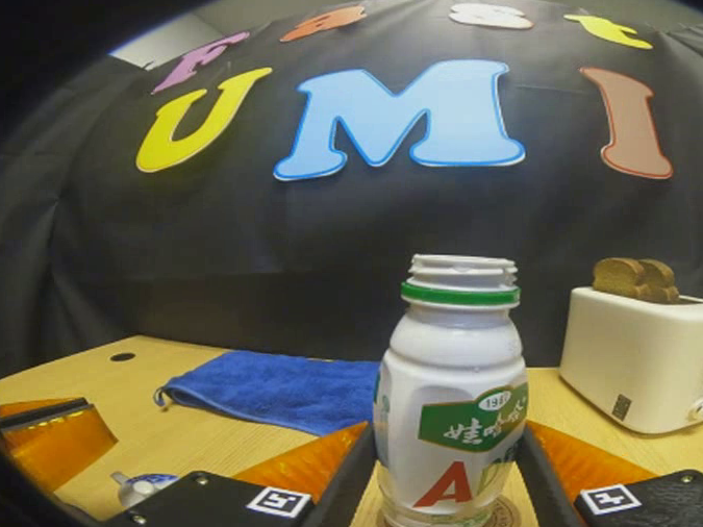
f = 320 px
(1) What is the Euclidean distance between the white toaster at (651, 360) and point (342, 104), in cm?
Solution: 54.9 cm
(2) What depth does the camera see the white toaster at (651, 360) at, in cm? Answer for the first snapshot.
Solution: 15.8 cm
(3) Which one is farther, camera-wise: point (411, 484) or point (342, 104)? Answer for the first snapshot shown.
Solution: point (342, 104)
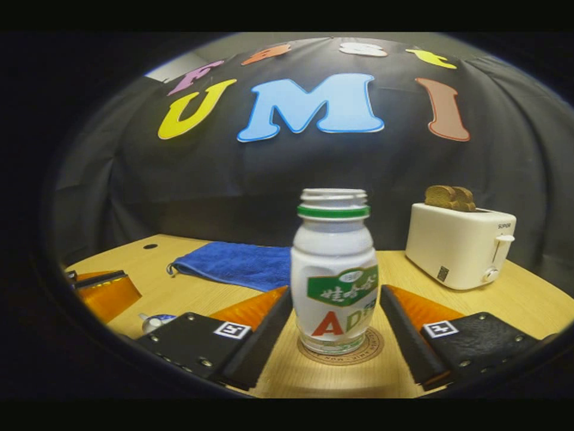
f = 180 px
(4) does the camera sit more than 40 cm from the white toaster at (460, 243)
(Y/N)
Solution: N
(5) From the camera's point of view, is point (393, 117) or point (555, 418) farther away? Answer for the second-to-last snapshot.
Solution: point (393, 117)
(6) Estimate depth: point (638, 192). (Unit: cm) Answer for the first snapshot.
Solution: 30.7 cm
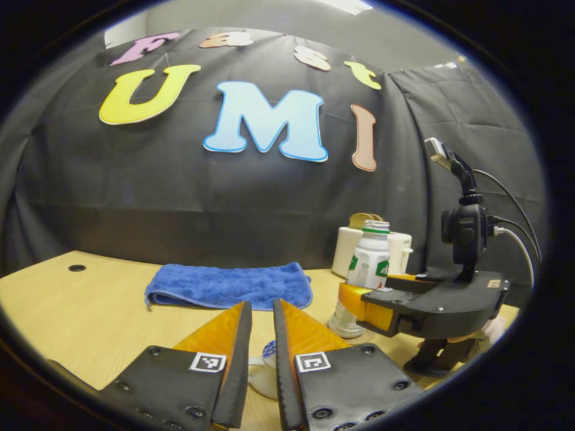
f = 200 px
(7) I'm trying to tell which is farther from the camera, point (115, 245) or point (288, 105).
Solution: point (288, 105)
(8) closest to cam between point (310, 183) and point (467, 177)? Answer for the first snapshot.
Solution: point (467, 177)
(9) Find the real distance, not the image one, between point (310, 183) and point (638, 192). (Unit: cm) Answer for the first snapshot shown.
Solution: 50.1 cm
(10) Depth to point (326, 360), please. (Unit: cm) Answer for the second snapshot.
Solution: 10.9 cm
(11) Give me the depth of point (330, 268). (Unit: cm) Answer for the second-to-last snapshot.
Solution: 9.1 cm
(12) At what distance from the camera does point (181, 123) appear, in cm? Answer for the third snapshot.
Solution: 49.1 cm
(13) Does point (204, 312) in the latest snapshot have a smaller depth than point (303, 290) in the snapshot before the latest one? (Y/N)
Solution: N
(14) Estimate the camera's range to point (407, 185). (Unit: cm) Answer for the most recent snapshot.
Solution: 77.1 cm
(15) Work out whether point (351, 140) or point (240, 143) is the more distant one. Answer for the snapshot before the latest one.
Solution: point (240, 143)
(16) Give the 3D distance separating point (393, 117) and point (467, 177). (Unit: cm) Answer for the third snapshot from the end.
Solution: 15.6 cm
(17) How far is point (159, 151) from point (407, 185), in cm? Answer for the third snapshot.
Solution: 100.4 cm
